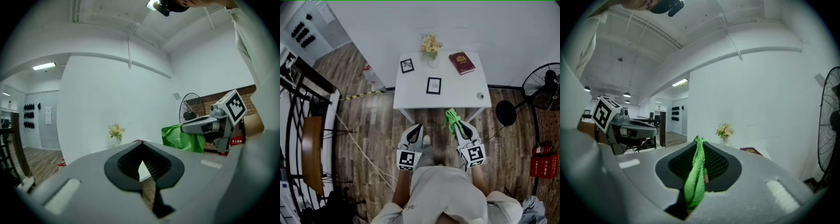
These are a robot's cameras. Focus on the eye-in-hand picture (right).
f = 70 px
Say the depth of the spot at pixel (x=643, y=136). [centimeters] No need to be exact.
14
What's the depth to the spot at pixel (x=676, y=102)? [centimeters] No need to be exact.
468
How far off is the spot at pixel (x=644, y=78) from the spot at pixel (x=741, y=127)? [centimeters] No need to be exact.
549
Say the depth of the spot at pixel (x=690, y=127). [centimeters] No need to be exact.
117
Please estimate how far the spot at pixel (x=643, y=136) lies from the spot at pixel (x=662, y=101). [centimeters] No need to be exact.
521
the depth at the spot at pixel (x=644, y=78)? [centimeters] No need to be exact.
333
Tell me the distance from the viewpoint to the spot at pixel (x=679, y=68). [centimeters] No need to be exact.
152
